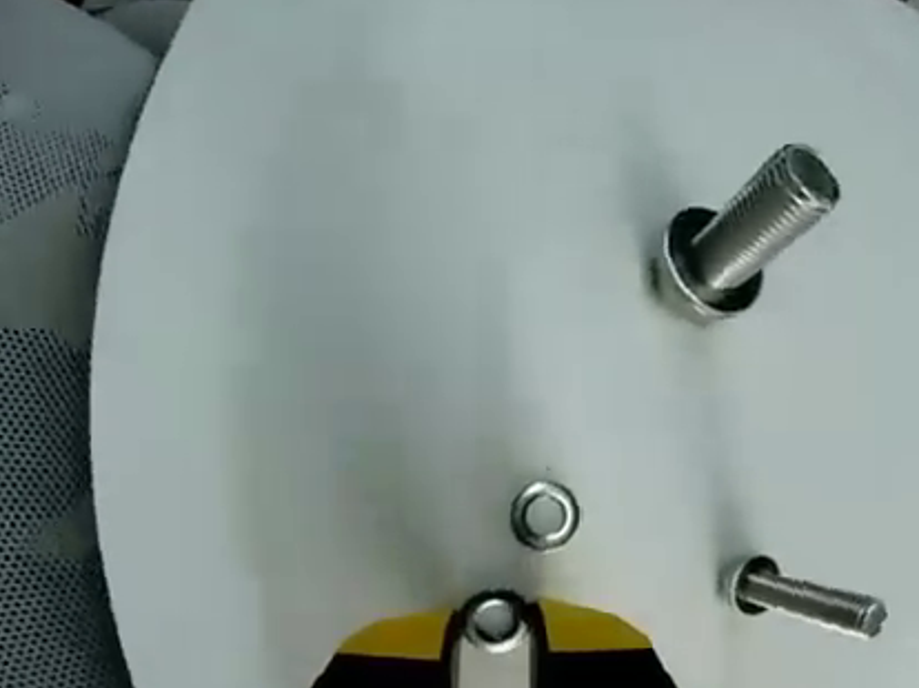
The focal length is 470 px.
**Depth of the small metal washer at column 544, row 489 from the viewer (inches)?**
Roughly 5.2 inches from the viewpoint.

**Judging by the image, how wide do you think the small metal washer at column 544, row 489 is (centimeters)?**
Roughly 1.9 centimeters.

